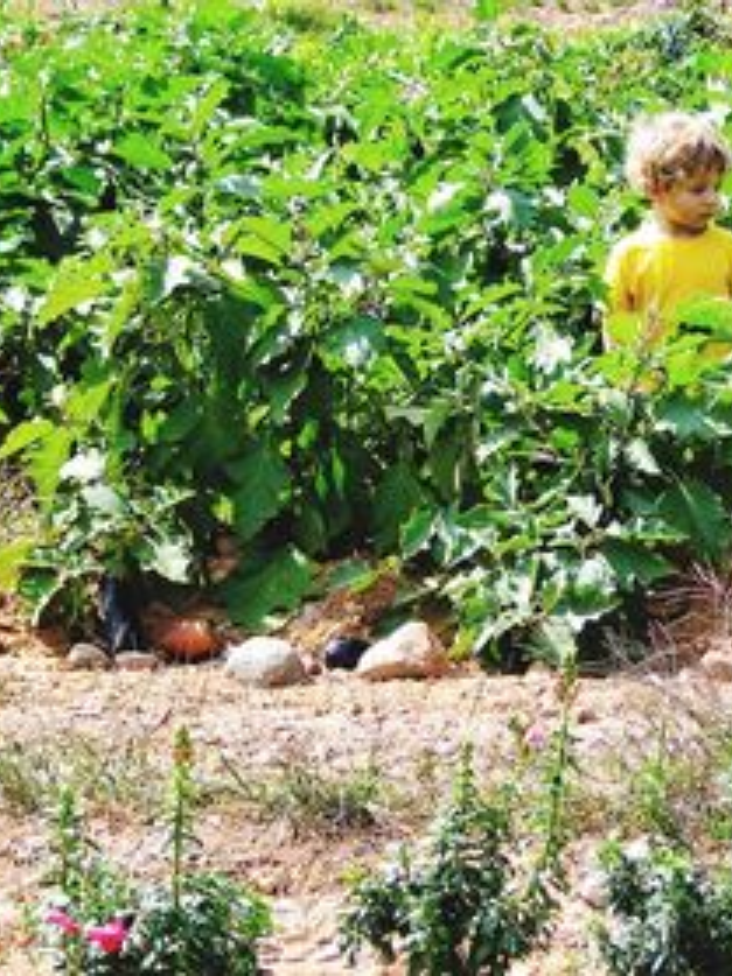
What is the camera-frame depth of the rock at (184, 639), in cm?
681.6
